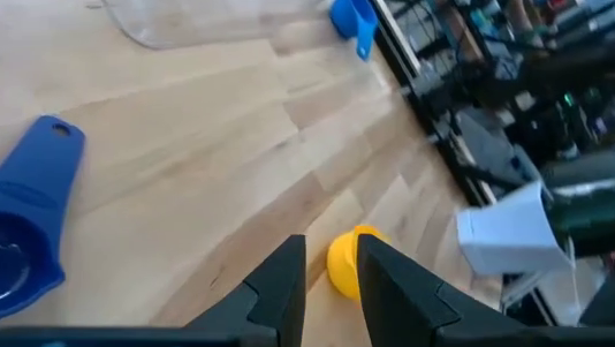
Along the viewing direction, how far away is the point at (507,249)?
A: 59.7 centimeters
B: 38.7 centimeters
A: 59.7 centimeters
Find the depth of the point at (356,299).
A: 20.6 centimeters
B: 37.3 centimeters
B: 37.3 centimeters
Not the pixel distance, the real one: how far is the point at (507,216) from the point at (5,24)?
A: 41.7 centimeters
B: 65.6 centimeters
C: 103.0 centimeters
B: 65.6 centimeters
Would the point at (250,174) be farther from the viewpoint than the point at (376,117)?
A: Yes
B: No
B: No
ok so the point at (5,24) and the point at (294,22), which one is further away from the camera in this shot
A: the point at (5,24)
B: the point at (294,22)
B: the point at (294,22)
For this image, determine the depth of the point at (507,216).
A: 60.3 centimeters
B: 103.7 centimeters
A: 60.3 centimeters
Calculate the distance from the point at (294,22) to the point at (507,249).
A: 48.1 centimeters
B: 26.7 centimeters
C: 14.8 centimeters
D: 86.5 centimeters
A: 48.1 centimeters
